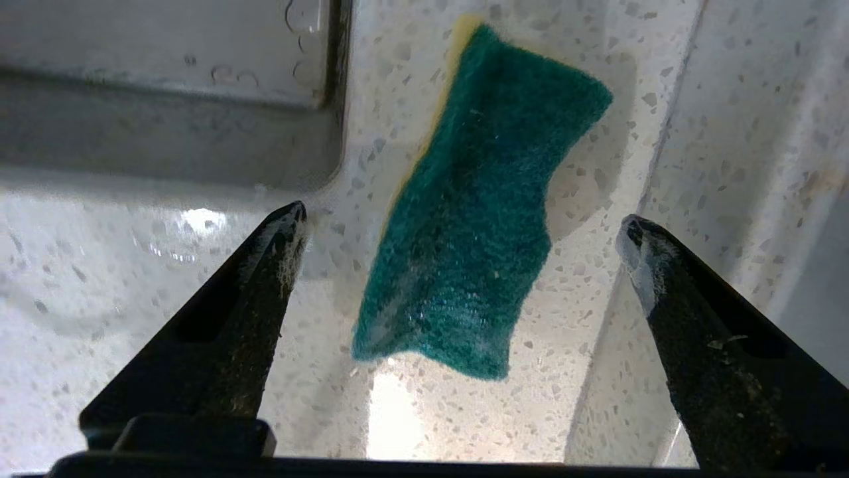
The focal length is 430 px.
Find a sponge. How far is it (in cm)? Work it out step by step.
Pixel: (464, 246)
Opposite edges: (428, 357), (536, 54)
Apparent size = √((536 − 428)² + (357 − 54)²) = 322 px
True size ≈ 9.6 cm
Depth = focal length × true size ÷ apparent size = 430 × 9.6 ÷ 322 = 12.8 cm
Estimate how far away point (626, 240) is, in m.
0.117
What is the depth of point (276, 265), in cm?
10.1
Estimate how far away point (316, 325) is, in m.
0.144
